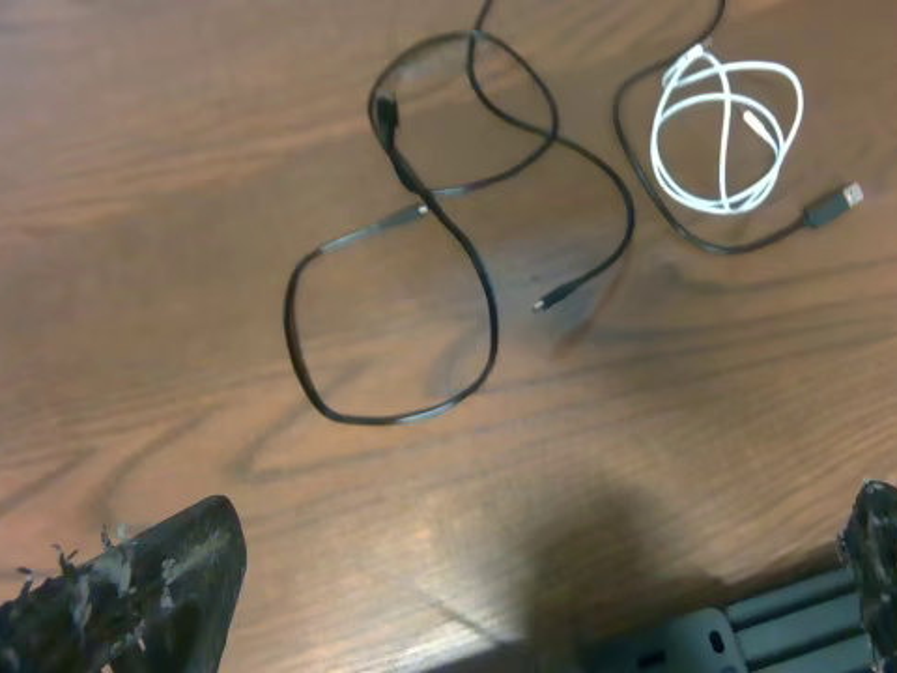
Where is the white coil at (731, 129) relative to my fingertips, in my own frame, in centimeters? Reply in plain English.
Travel 14.4 centimeters to the right, 2.4 centimeters up and 38.8 centimeters forward.
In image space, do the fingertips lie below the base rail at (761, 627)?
No.
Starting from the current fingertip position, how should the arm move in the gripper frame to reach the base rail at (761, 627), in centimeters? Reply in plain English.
12.3 centimeters to the right, 20.5 centimeters down and 15.7 centimeters forward to reach the base rail at (761, 627).
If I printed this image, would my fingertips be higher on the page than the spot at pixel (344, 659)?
Yes.
